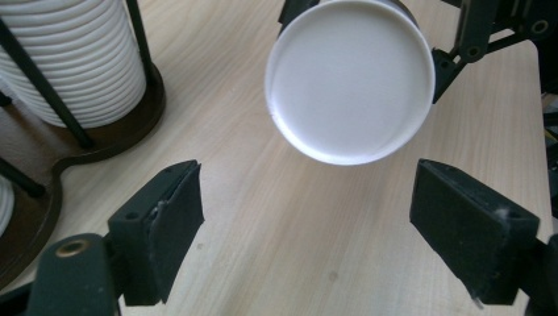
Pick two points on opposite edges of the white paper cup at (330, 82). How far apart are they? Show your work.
Actual size ≈ 5.5 cm
Edge pixels: (266, 82), (433, 82)
Apparent size = 433 - 266 = 167 px
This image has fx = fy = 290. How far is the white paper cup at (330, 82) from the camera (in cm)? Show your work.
Distance from the camera = focal length · actual size / apparent size = 290 · 5.5 / 167 = 9.6 cm
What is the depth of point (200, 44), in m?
0.26
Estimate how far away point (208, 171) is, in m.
0.20
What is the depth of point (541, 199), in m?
0.24
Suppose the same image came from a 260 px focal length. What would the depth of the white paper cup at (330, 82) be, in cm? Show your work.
Distance from the camera = focal length · actual size / apparent size = 260 · 5.5 / 167 = 8.6 cm
